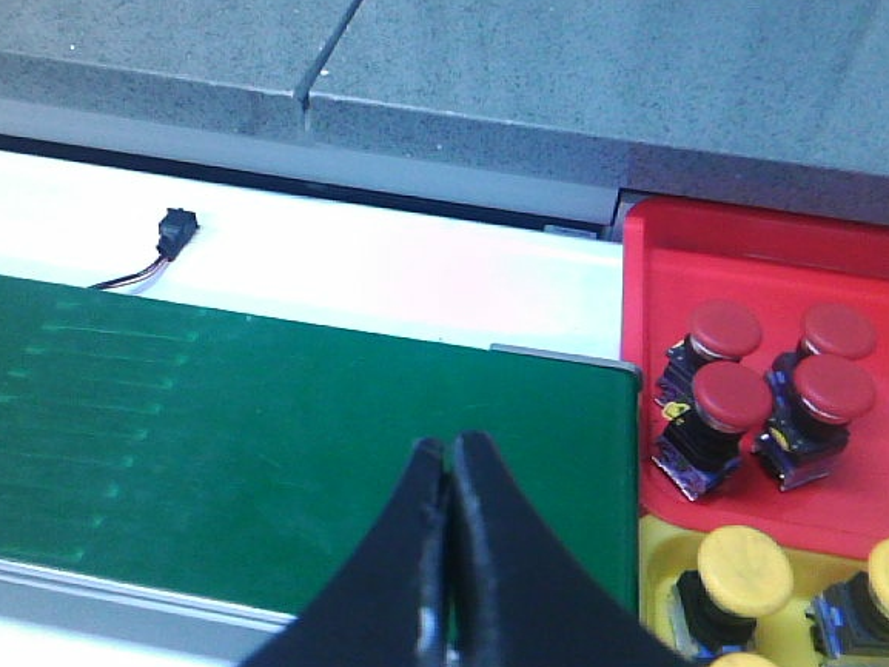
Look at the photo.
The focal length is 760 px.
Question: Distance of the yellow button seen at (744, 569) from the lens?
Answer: Somewhere near 309 millimeters.

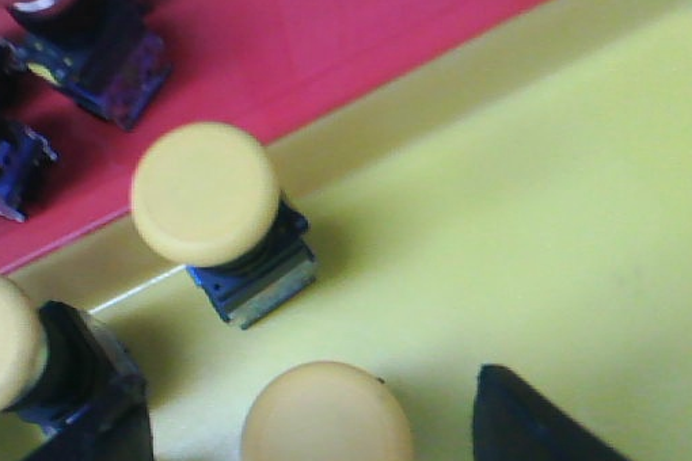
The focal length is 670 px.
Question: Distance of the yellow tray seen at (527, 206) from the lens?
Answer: Somewhere near 238 millimeters.

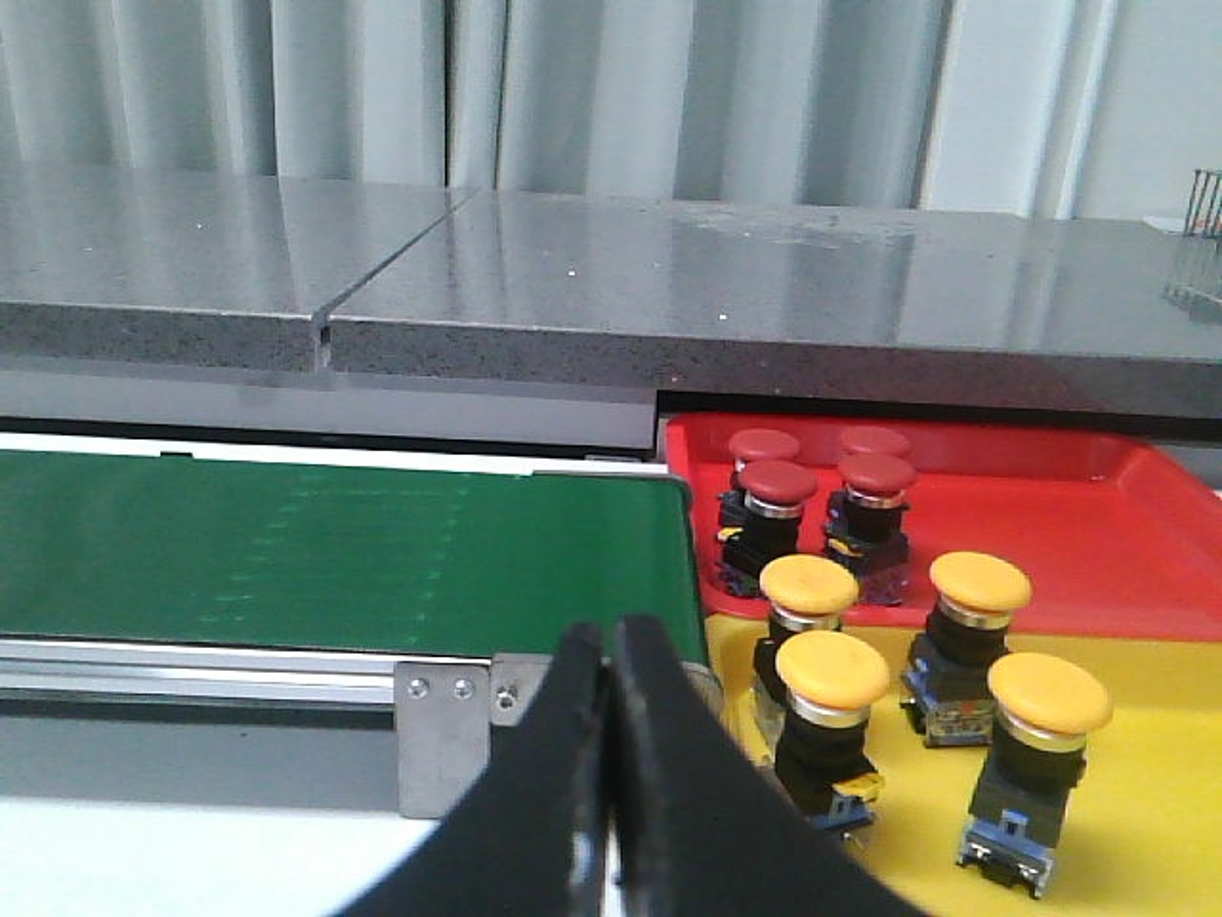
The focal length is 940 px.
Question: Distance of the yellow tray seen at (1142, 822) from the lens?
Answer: Somewhere near 359 millimeters.

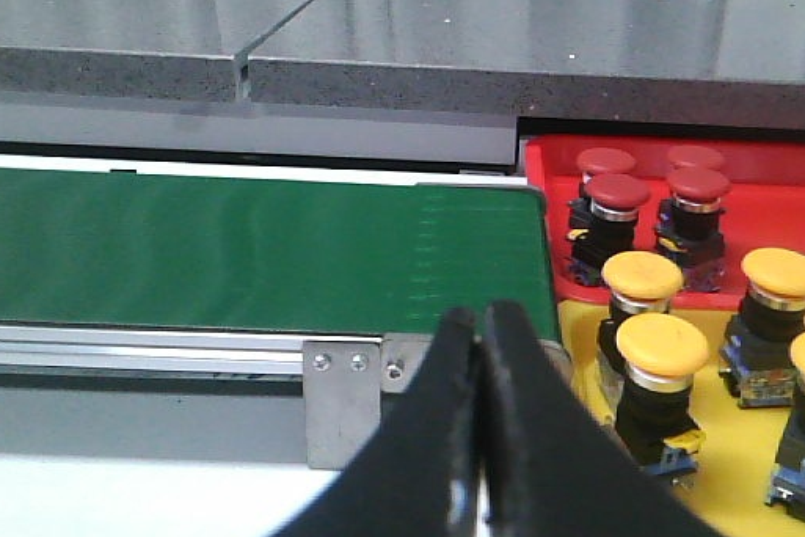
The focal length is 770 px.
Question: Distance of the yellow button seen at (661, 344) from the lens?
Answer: Somewhere near 317 millimeters.

